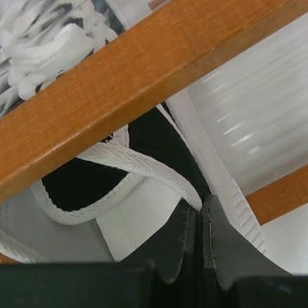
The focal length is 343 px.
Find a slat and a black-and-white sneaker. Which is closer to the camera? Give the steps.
Slat: pixel (142, 73), depth ~ 8.7 cm
Black-and-white sneaker: pixel (110, 213), depth ~ 16.9 cm
Depths: 8.7 < 16.9
Closer: slat
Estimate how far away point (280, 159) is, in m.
0.218
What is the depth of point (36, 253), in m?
0.142
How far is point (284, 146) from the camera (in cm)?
22.0
